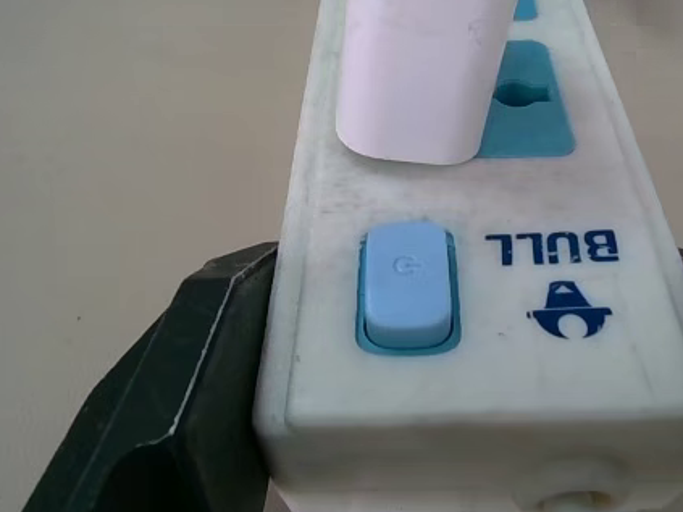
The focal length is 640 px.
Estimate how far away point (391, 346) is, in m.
0.077
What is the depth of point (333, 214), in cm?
9.1
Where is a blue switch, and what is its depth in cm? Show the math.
Position in the image: (402, 285)
Endpoints: (357, 287), (456, 287)
Size in the image = 456 - 357 = 99 px
Actual size ≈ 1.2 cm
Distance from the camera = focal length × actual size / size in the image = 640 × 1.2 / 99 = 7.8 cm
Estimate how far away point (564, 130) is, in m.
0.104
